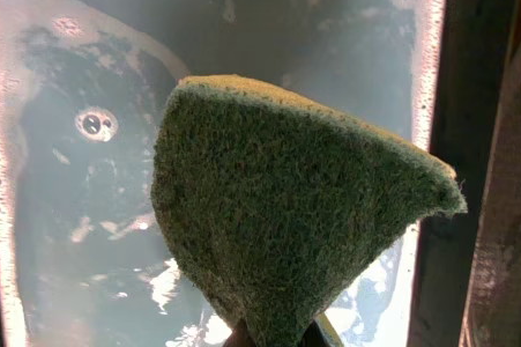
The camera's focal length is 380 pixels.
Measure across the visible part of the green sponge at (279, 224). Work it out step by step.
Actual span ≈ 5.6 cm
Endpoints: (161, 124), (349, 284)
Span in the image = √((349 - 161)² + (284 - 124)²) = 247 px
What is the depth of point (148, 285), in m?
0.154
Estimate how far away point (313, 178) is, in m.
0.076
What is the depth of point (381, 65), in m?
0.144
